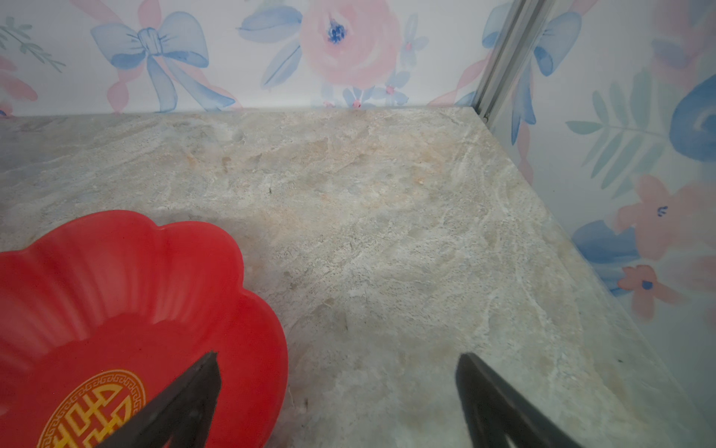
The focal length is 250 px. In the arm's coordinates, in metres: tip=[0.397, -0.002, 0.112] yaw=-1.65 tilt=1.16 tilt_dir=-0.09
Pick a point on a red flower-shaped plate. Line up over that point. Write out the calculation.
Red flower-shaped plate: at (125, 296)
Spot straight below the gripper: (332, 402)
Gap right in the picture ~ -0.166 m
Gap up in the picture ~ 0.067 m
Picture right, in the arm's axes = (cos(yaw), sin(yaw)) = (cos(-1.65), sin(-1.65)) = (-0.079, -0.997)
Picture up, in the arm's axes = (-sin(yaw), cos(yaw)) = (0.997, -0.079)
Move = gap right * picture right + gap up * picture up = -0.166 * (-0.079, -0.997) + 0.067 * (0.997, -0.079) = (0.080, 0.160) m
Goal = tip + move = (0.397, -0.002) + (0.080, 0.160) = (0.477, 0.158) m
Length of the move = sqrt(0.080**2 + 0.160**2) = 0.179 m
Lined up before the move (within 0.02 m)? 0.179 >= 0.02, so no
